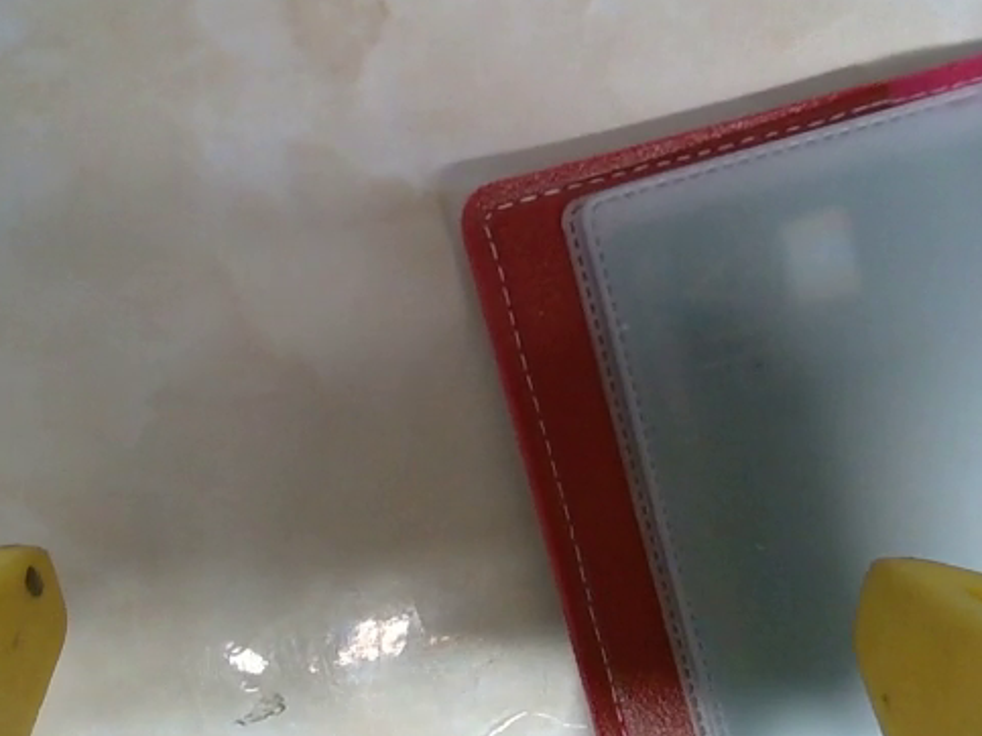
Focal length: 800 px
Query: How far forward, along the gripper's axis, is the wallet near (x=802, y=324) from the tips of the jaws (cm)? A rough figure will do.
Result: Approx. 3 cm.
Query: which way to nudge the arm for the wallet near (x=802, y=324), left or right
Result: Right, judging by the image.
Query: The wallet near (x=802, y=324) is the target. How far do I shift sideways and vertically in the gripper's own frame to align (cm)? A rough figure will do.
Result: Move 5 cm to the right and 2 cm up.
